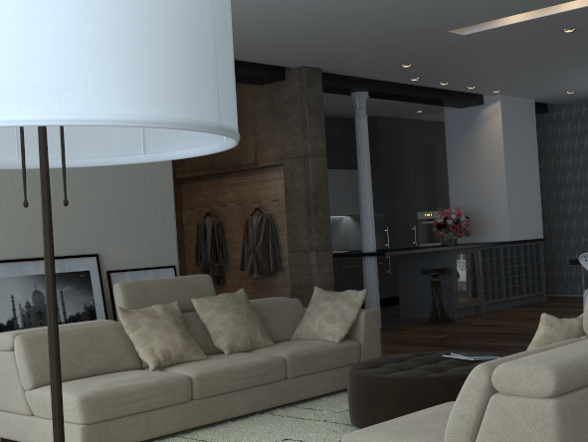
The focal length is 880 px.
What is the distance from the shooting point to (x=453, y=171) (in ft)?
41.9

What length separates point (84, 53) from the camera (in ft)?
4.32

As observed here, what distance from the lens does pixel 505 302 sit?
1218 cm

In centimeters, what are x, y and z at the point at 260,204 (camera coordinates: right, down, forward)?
(-38, -19, 1018)

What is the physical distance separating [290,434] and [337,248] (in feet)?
29.4

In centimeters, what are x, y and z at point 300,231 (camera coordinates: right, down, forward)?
(8, 11, 956)

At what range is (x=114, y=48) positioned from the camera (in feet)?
4.40

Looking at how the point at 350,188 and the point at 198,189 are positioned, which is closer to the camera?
the point at 198,189

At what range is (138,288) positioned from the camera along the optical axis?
6.13 meters

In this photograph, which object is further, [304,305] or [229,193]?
[229,193]

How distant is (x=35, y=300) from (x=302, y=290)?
10.6 feet

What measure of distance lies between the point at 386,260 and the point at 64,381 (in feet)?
28.6

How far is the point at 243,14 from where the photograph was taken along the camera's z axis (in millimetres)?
7185

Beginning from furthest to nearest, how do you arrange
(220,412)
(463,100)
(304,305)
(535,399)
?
(463,100) > (304,305) > (220,412) > (535,399)

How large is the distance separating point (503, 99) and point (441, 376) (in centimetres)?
807

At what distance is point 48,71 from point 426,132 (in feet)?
44.7

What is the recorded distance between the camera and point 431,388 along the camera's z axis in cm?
485

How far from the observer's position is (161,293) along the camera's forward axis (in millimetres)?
6238

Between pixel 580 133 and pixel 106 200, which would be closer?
pixel 106 200

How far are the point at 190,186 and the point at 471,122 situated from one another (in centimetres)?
419

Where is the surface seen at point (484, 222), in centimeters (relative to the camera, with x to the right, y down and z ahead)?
(271, 2, 1241)

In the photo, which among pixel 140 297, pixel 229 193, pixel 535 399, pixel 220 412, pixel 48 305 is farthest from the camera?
pixel 229 193

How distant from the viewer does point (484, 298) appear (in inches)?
460
